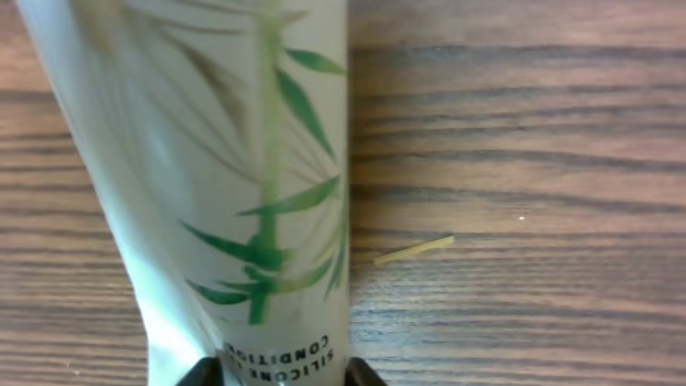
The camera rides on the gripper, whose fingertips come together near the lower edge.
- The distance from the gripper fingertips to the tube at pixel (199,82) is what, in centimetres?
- 7 cm.
